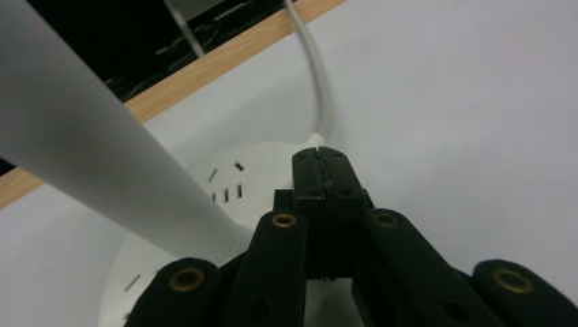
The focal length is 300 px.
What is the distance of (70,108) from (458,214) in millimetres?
138

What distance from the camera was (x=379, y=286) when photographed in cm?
6.5

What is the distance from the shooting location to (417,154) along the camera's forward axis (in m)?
0.15

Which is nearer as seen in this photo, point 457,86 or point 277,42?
point 457,86

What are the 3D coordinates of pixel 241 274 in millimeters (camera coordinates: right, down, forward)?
(-9, 21, 55)

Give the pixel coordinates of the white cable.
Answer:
(321,89)

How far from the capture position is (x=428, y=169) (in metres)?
0.14

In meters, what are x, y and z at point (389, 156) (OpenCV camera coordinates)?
(0.052, -0.004, 0.155)

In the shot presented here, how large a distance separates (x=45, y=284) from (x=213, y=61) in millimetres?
240

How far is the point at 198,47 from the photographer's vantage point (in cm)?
154.0

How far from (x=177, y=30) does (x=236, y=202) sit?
65.47 inches

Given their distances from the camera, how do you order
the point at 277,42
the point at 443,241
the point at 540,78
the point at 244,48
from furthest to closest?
the point at 244,48 > the point at 277,42 > the point at 540,78 > the point at 443,241

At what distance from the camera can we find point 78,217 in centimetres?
20.9

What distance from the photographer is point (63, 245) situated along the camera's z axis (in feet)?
0.65

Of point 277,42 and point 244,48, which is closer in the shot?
point 277,42

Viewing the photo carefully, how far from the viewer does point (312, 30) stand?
0.25 meters

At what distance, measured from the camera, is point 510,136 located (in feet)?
0.46

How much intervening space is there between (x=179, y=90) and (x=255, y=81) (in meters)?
0.10
